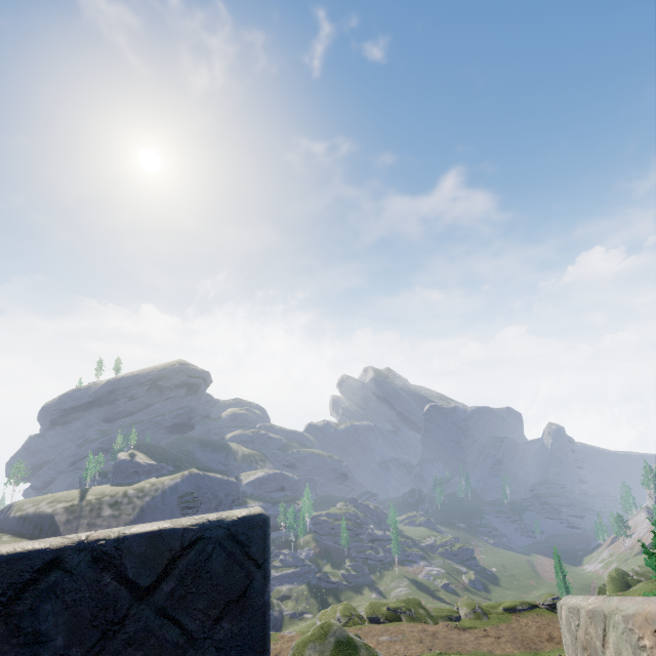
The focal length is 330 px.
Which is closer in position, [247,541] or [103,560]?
[103,560]

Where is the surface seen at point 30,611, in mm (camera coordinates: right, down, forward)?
(-856, 814, 942)

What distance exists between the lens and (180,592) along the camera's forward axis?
109 cm

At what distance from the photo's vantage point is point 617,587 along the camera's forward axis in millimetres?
68562

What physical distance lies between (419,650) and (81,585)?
58608mm

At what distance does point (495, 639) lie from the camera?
46688mm

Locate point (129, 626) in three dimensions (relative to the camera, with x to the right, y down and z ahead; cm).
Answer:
(-62, 93, 102)

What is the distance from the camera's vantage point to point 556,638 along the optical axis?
4722 centimetres

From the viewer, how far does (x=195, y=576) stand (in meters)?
1.12

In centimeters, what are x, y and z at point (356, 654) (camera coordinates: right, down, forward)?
(271, 3143, 3158)

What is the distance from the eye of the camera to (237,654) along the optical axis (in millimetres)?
1109

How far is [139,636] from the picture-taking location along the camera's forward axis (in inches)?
40.3

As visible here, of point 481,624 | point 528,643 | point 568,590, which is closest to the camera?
point 528,643

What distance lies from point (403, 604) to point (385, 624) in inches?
192

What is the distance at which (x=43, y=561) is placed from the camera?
3.21 ft

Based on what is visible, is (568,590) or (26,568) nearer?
(26,568)

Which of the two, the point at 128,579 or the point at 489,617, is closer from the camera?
the point at 128,579

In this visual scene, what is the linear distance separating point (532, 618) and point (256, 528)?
74.7 metres

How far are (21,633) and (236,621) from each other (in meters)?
0.61

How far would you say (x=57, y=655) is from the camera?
3.09ft

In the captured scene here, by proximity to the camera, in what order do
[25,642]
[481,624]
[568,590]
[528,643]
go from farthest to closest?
[568,590] → [481,624] → [528,643] → [25,642]

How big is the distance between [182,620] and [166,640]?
0.06m

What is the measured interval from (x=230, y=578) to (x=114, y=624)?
1.13ft
